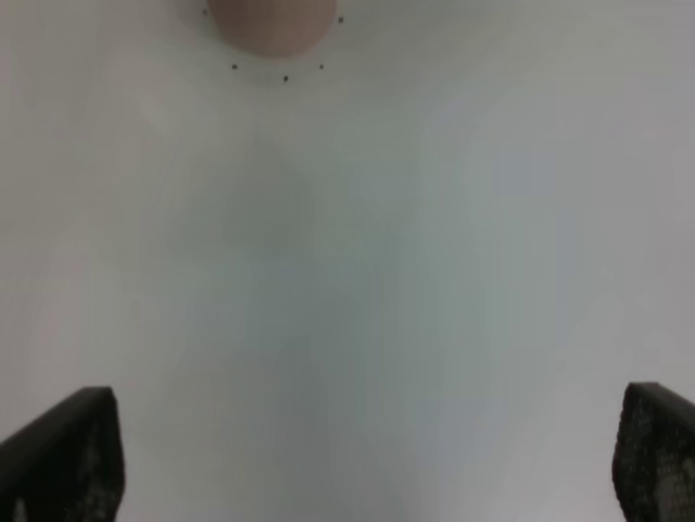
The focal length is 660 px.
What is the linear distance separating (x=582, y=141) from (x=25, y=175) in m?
0.301

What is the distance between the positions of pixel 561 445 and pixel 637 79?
20.5cm

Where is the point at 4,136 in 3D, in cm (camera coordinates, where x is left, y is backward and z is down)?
(18.6, -36.1, -6.8)

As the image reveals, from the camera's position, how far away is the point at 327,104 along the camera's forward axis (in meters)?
0.368

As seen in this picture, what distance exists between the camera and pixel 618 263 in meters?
0.352

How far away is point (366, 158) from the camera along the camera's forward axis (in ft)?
1.187

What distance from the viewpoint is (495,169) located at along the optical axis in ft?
1.185

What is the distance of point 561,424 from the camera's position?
1.099ft

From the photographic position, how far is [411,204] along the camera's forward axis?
1.170ft

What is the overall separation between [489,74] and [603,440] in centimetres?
20.4

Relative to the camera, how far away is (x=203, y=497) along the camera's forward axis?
326 mm

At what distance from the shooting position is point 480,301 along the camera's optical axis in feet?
1.136

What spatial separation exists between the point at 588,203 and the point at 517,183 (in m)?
0.039

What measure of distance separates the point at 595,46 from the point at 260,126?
195 mm

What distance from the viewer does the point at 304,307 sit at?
345 millimetres

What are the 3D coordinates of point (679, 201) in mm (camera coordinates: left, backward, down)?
(-177, -359, -32)

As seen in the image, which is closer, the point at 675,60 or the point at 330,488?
the point at 330,488

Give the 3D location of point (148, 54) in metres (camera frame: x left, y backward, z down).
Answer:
(0.113, -0.373, -0.116)

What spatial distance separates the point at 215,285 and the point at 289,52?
134mm
